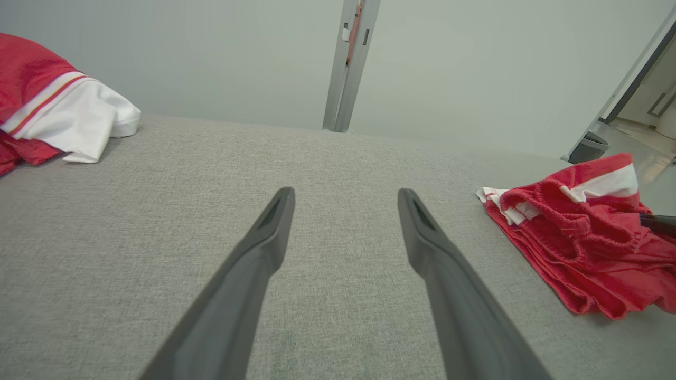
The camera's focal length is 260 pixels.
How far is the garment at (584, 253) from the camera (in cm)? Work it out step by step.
True span: about 13.8 cm
Edges: (563, 169), (599, 311)
Apparent span = sqrt((599 - 563)^2 + (311 - 169)^2) = 146 px
Depth = focal length * true span / apparent span = 260 * 13.8 / 146 = 24.6 cm
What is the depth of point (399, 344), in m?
0.17
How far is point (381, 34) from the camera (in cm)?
60.9
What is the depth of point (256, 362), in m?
0.14
